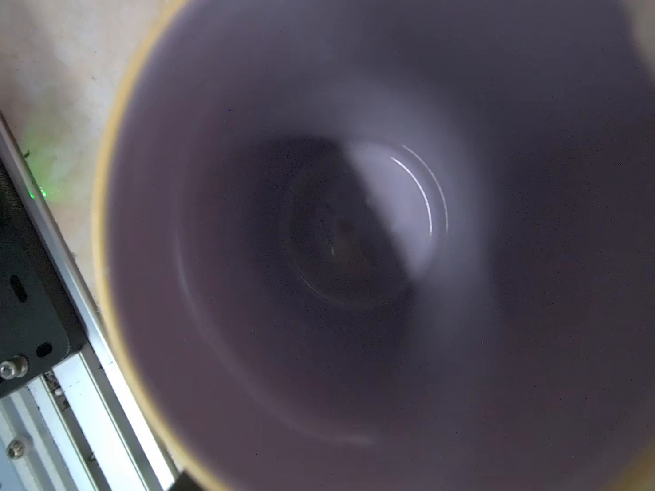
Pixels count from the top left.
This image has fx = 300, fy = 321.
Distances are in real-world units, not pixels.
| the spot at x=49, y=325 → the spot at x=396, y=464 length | 19.3 cm |
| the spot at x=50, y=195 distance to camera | 16.4 cm |
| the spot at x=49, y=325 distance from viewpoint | 15.7 cm |
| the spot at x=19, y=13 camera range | 15.9 cm |
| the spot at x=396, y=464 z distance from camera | 6.3 cm |
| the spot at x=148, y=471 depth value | 17.1 cm |
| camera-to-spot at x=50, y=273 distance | 16.2 cm |
